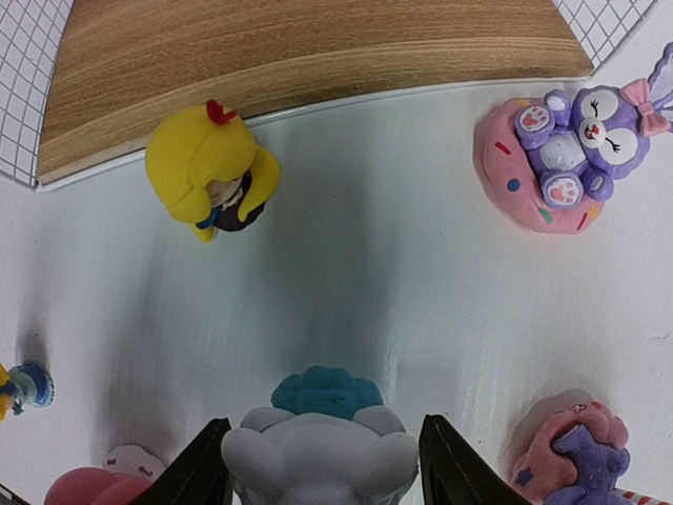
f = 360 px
### depth of the pink donut seen at <505, 168>
[1] 2.9 in
[2] 4.9 in
2

### How far away does point <490, 426> sit from the point where this was shot?
[1] 4.8 in
[2] 2.8 in
1

### Let me know the depth of point <507, 236>.
[1] 5.3 in
[2] 2.8 in
1

### Which of these is closer to the viewer: point <583, 449> or the bottom board seen at <306, 54>?
[1] point <583, 449>
[2] the bottom board seen at <306, 54>
1

